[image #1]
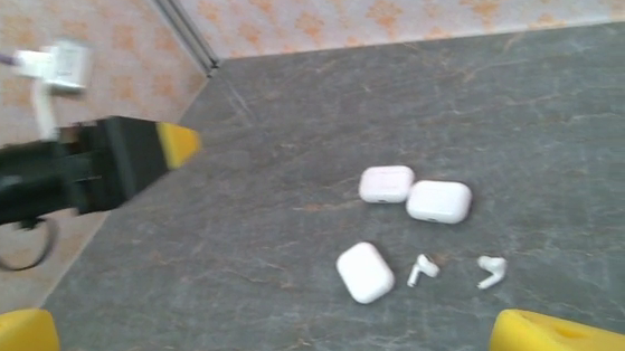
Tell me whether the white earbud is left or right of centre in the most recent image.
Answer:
right
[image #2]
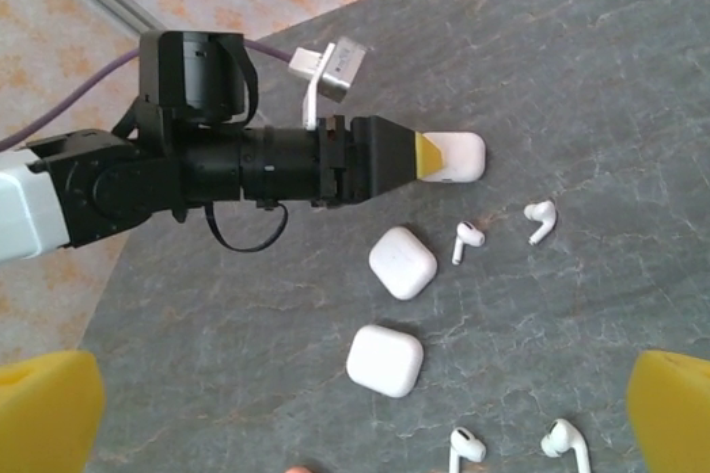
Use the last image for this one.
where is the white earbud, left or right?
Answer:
right
